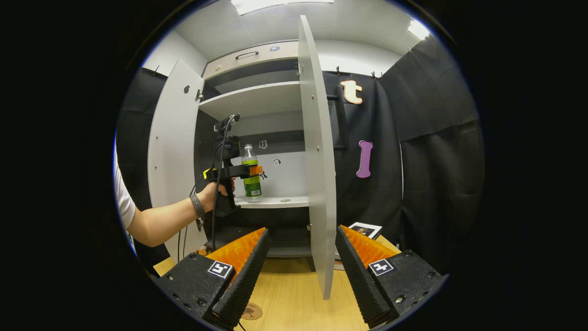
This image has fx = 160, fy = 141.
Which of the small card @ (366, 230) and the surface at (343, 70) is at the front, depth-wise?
The small card @ (366, 230) is closer.
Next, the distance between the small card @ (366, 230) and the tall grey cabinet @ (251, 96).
The distance is about 30.2 inches.
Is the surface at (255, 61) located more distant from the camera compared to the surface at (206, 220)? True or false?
false
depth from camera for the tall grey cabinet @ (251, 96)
Close to 20.3 inches.
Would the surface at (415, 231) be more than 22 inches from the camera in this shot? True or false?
true
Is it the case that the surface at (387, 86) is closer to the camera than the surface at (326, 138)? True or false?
false
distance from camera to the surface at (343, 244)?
The surface at (343, 244) sits about 4.4 inches away.
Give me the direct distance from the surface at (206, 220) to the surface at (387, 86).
Somewhere around 66.1 inches.
